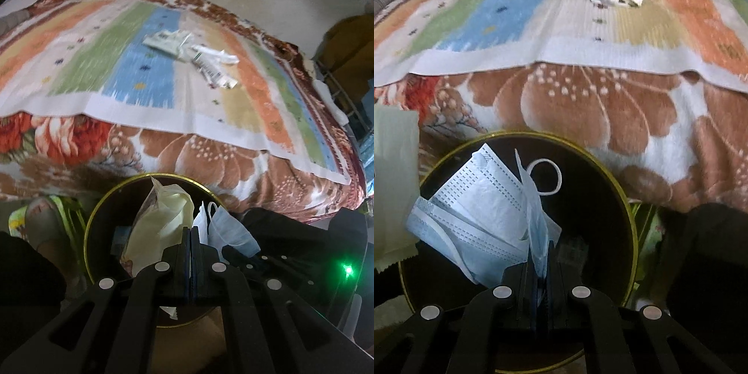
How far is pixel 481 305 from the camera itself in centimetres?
6.8

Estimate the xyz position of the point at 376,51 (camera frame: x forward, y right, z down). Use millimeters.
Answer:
(287, -359, -279)

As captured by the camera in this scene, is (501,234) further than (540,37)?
No

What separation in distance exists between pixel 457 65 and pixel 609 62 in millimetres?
165

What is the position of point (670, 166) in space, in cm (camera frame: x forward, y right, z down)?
(21.6, 11.2, -2.2)

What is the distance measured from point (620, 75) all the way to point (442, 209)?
18.0 centimetres

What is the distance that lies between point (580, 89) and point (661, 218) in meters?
0.337

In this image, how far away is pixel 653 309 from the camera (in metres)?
0.067

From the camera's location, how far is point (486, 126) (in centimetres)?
22.9

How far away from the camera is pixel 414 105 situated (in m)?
0.223

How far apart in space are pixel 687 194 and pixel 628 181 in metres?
0.078

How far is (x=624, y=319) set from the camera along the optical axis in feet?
0.227

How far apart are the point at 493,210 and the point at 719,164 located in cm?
21.5

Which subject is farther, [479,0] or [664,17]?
[479,0]

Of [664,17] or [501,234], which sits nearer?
[501,234]

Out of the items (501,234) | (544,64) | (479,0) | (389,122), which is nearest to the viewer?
(389,122)

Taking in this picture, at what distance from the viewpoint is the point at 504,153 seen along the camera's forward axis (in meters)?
0.244

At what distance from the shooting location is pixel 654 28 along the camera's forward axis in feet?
0.684

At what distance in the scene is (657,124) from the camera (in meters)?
0.193

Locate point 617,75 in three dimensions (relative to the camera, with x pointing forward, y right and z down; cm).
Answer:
(18.7, 5.2, -10.0)

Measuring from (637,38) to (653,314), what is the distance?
0.817 feet

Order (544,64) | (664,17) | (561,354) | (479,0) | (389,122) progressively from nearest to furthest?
(389,122), (561,354), (544,64), (664,17), (479,0)

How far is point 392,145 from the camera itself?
0.089 metres
